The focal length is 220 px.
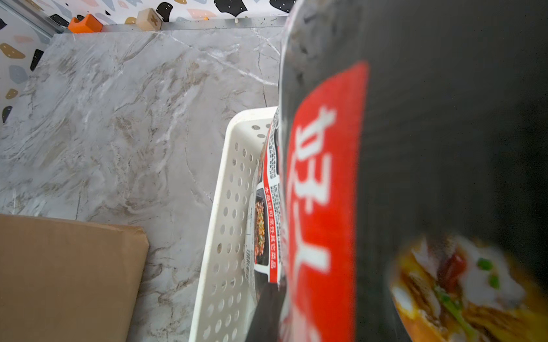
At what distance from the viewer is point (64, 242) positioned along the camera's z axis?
19.9cm

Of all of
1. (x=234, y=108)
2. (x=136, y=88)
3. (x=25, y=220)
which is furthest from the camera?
(x=136, y=88)

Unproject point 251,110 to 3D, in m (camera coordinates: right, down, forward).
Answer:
(-0.020, -0.053, 0.205)

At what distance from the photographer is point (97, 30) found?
1.658ft

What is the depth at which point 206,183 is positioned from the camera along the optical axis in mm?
297

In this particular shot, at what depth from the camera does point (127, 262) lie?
25.9 cm

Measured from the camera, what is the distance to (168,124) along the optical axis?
0.347 metres

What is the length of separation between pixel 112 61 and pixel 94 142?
0.538 feet

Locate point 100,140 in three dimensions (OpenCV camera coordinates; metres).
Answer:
(-0.297, -0.049, 0.384)

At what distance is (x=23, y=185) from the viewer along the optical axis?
414mm

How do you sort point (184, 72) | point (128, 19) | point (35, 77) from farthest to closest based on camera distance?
point (35, 77) → point (128, 19) → point (184, 72)

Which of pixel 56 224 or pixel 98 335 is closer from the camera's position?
pixel 56 224

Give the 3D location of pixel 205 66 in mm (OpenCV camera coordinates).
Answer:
(-110, -158, 357)

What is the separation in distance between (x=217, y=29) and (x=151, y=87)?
14.5 centimetres

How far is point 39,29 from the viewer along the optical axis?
54.9cm

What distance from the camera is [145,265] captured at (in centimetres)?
29.1

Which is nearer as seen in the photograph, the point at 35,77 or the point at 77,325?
the point at 77,325

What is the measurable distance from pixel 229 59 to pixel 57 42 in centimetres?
48.5

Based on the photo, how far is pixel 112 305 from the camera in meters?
0.232

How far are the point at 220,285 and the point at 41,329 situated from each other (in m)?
0.133

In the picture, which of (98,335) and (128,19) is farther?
(128,19)

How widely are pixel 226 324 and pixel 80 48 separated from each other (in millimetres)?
606

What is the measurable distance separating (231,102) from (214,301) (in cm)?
23.8
